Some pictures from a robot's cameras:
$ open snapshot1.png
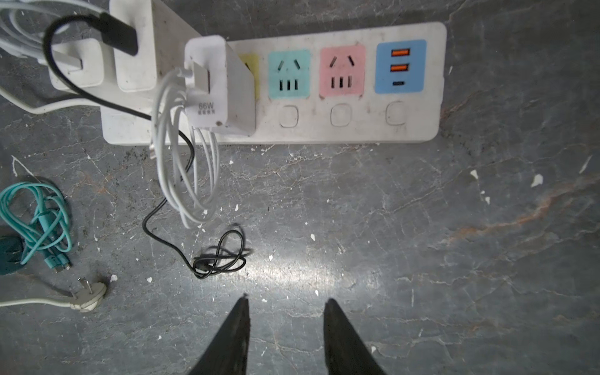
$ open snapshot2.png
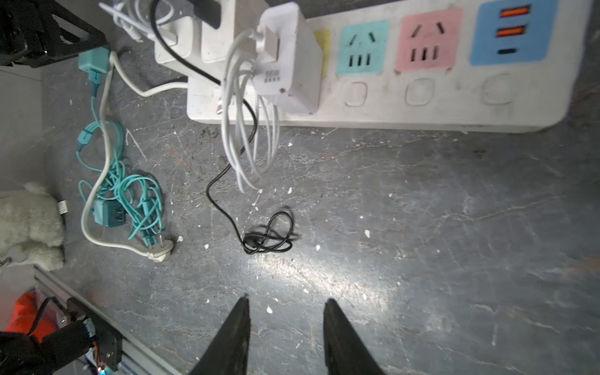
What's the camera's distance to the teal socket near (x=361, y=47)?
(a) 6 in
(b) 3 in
(a)
